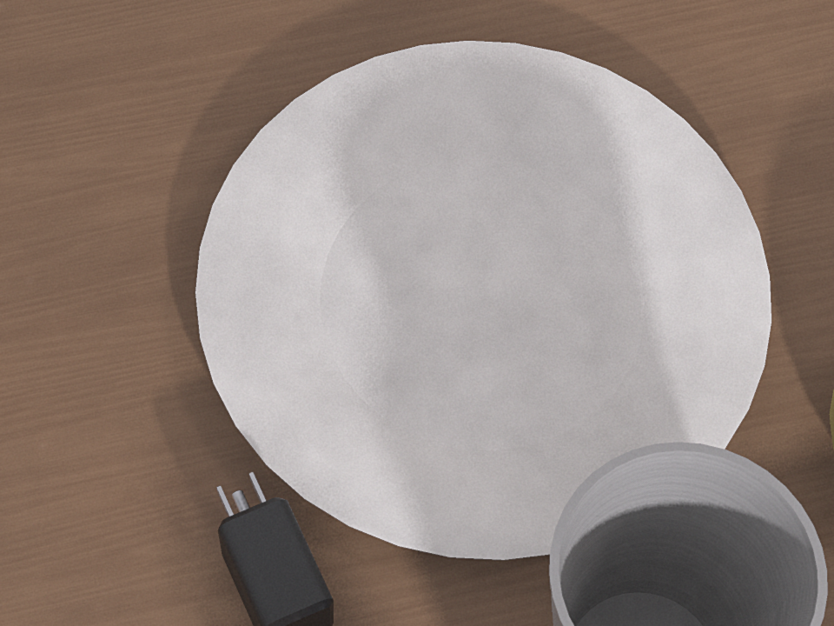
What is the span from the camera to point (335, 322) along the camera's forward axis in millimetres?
781

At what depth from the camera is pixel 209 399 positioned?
30.32 inches

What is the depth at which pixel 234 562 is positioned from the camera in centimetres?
70.7

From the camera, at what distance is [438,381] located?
2.533 ft

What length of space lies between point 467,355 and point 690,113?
0.482 feet

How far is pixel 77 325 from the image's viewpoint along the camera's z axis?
0.782 metres

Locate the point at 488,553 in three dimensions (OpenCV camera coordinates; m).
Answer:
(0.026, 0.087, 0.729)

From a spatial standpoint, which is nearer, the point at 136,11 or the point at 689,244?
the point at 689,244

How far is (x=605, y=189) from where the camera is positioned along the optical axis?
0.808m

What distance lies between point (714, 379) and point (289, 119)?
19.8 centimetres

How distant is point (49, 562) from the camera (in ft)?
2.429

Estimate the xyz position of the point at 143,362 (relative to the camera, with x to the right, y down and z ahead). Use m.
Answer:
(-0.106, 0.019, 0.776)

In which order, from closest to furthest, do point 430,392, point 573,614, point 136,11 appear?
point 573,614 → point 430,392 → point 136,11

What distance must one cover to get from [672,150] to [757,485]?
0.656 feet

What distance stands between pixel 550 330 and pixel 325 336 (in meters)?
0.088

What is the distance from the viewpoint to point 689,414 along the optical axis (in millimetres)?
760

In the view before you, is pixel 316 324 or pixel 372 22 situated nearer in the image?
pixel 316 324
